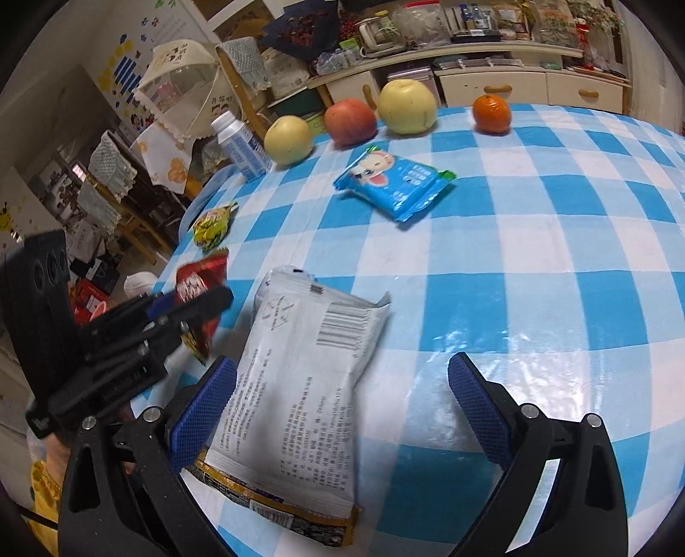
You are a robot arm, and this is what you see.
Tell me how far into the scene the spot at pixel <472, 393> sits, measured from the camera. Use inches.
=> 3.5 in.
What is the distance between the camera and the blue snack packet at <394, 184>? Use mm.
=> 221 mm.
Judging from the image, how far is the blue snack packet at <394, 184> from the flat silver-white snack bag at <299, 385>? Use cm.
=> 18.1 cm.
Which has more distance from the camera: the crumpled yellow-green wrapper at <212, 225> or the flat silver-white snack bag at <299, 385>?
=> The crumpled yellow-green wrapper.
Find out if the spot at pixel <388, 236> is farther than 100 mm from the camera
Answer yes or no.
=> Yes.
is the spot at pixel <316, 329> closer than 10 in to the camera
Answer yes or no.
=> Yes.
